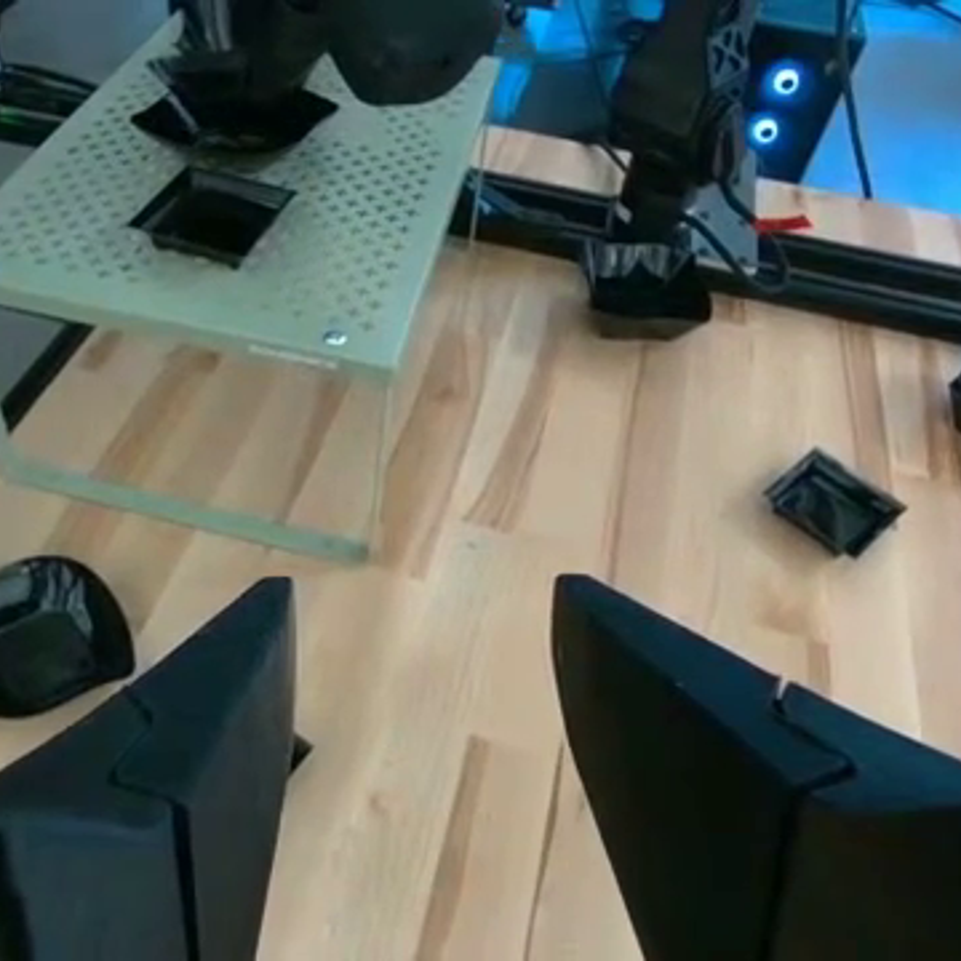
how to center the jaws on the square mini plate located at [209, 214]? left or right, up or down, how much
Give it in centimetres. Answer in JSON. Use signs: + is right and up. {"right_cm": -8.5, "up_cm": 2.5}
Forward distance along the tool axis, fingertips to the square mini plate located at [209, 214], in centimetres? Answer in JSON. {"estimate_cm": 34.6}
